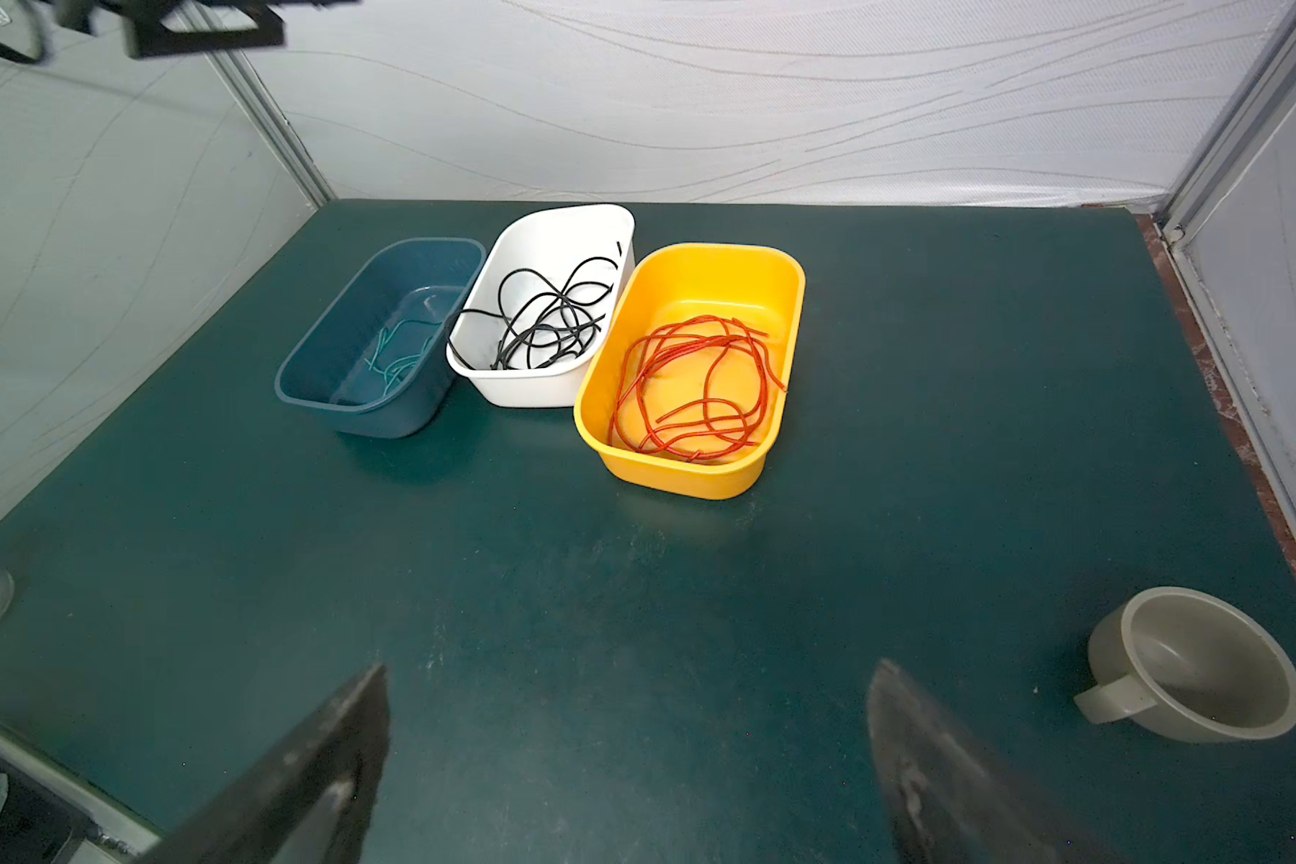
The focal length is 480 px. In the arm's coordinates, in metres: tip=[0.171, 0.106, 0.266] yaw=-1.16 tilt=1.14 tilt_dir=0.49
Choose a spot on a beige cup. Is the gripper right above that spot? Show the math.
Beige cup: at (1192, 670)
Spot straight below the gripper: (699, 781)
Error right in the image ≈ 0.280 m
Error up in the image ≈ 0.040 m
Image right, in the arm's axes = (cos(yaw), sin(yaw)) = (cos(-1.16), sin(-1.16)) = (0.399, -0.917)
Image up, in the arm's axes = (-sin(yaw), cos(yaw)) = (0.917, 0.399)
Move = error right · image right + error up · image up = 0.280 · (0.399, -0.917) + 0.040 · (0.917, 0.399) = (0.148, -0.241) m
Goal = tip + move = (0.171, 0.106) + (0.148, -0.241) = (0.319, -0.135) m
Length of the move = √(0.148² + (-0.241)²) = 0.283 m
Lined up (within 0.02 m)? 0.283 ≥ 0.02, so no
